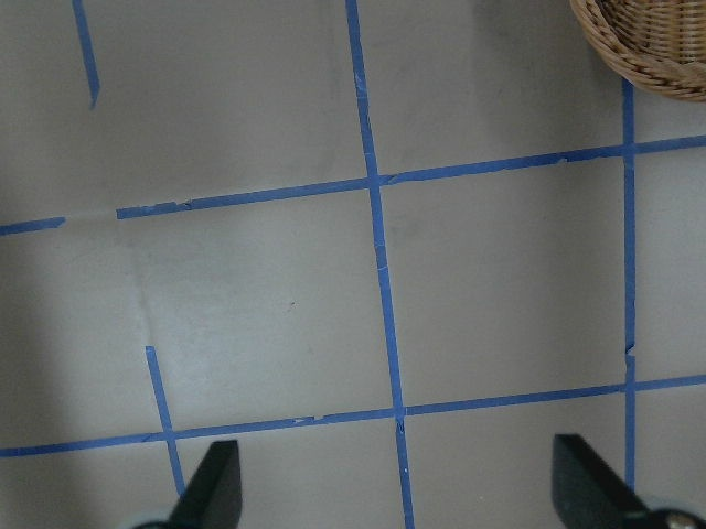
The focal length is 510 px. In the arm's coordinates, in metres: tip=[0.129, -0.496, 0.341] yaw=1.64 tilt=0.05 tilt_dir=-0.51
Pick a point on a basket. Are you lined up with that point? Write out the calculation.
Basket: at (651, 41)
Going straight down, the gripper lands at: (377, 270)
Error right in the image ≈ 0.237 m
Error up in the image ≈ 0.200 m
Image right, in the arm's axes = (cos(yaw), sin(yaw)) = (cos(1.64), sin(1.64)) = (-0.069, 0.998)
Image up, in the arm's axes = (-sin(yaw), cos(yaw)) = (-0.998, -0.069)
Move = error right × image right + error up × image up = 0.237 × (-0.069, 0.998) + 0.200 × (-0.998, -0.069) = (-0.216, 0.223) m
New position = tip + move = (0.129, -0.496) + (-0.216, 0.223) = (-0.087, -0.273) m
Length of the move = √((-0.216)² + 0.223²) = 0.310 m
Lined up (within 0.02 m)? 0.310 ≥ 0.02, so no
